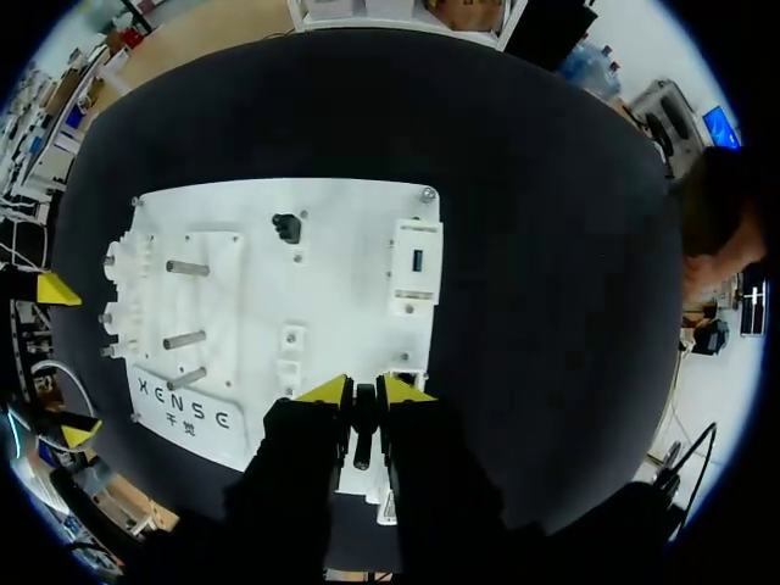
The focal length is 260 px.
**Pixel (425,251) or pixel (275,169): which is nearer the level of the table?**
pixel (275,169)

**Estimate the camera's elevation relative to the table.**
about 175 millimetres

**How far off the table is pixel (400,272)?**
about 27 millimetres

